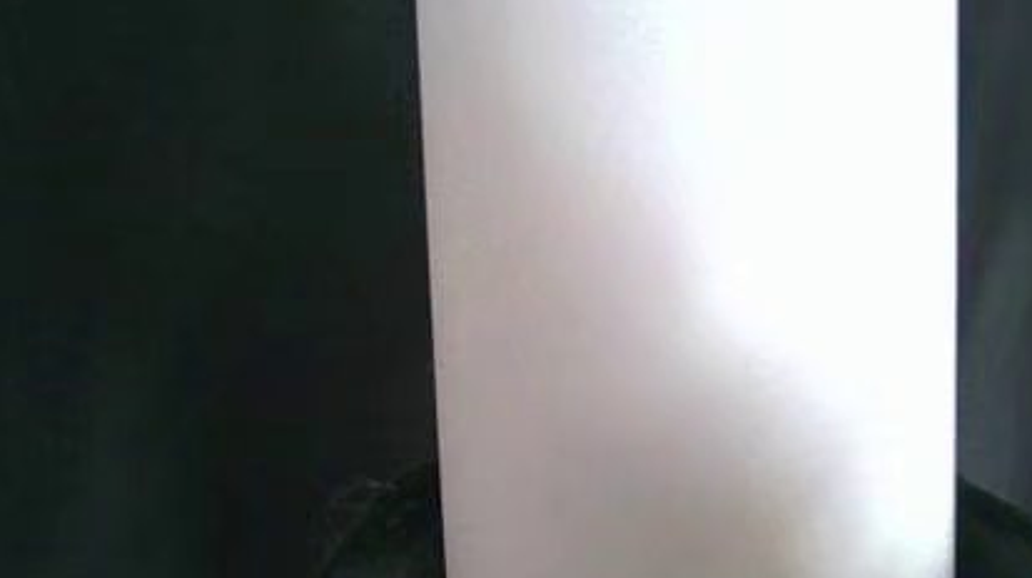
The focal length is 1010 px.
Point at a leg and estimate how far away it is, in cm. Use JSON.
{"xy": [684, 320], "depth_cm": 6.1}
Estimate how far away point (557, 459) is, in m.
0.063
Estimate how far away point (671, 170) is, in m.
0.060
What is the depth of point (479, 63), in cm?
6.4
